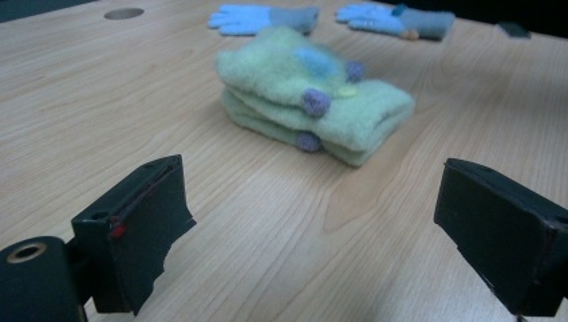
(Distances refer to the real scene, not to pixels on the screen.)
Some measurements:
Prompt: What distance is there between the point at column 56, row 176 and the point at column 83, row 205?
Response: Roughly 35 mm

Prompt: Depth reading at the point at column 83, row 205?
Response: Roughly 153 mm

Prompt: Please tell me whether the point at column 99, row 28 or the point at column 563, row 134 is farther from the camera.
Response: The point at column 99, row 28

